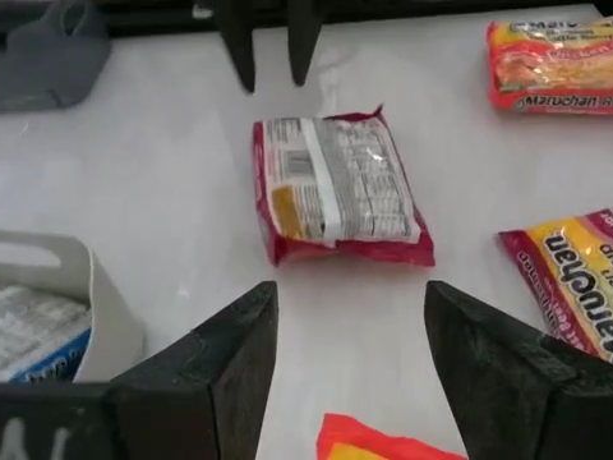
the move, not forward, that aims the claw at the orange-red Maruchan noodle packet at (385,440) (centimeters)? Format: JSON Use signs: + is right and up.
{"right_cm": 2.1, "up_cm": -10.2}
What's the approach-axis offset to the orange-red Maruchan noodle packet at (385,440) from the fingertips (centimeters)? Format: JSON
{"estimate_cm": 5.3}
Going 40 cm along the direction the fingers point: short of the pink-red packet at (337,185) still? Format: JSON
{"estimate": false}
